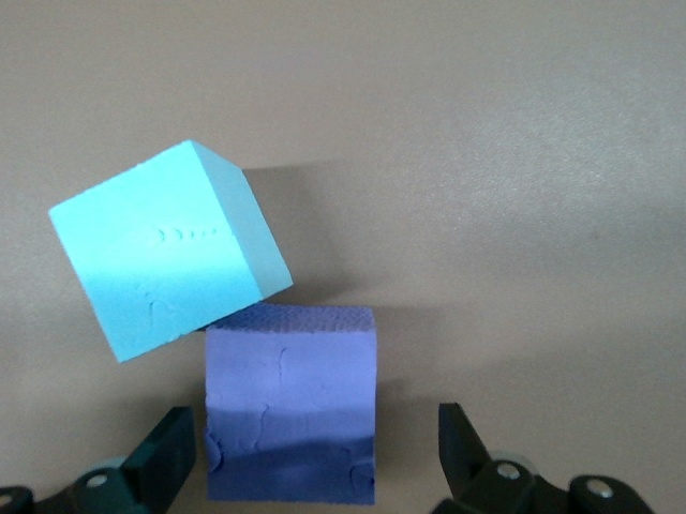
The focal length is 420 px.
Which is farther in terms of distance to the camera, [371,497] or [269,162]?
[269,162]

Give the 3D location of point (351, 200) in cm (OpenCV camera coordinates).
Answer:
(0.3, -2.7, 19.6)

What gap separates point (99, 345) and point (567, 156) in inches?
9.58

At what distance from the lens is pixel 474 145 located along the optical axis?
0.19 meters

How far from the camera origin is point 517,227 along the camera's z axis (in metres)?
0.19

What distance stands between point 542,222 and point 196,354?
177 mm

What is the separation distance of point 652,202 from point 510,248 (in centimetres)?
6.6

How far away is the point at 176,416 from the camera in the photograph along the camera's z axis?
0.451 ft

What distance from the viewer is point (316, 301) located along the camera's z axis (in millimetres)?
199

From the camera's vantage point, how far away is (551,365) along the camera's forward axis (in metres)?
0.19

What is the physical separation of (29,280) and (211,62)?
0.14 metres

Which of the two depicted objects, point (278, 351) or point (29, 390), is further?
point (29, 390)

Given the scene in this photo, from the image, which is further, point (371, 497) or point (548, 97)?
point (548, 97)

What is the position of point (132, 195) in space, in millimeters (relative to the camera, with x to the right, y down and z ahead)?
(-73, -22, 141)

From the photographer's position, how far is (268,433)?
0.14 metres

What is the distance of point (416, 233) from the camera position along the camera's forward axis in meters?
0.19

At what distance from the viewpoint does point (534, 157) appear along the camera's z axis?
0.619ft
